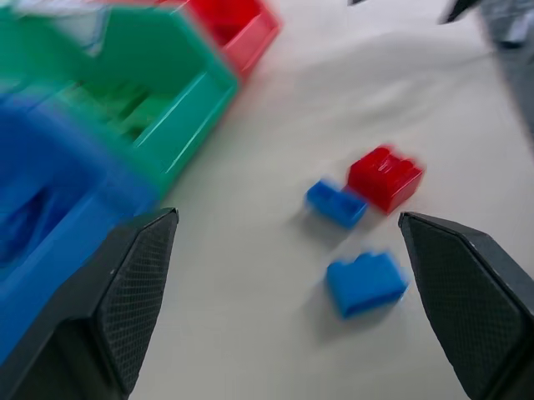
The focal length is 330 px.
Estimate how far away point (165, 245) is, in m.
0.090
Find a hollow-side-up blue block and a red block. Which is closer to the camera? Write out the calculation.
Hollow-side-up blue block: pixel (370, 282), depth: about 15.4 cm
Red block: pixel (386, 178), depth: about 19.4 cm
Compare the depths: 15.4 < 19.4
Closer: hollow-side-up blue block
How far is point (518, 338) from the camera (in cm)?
5.8
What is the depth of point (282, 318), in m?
0.160
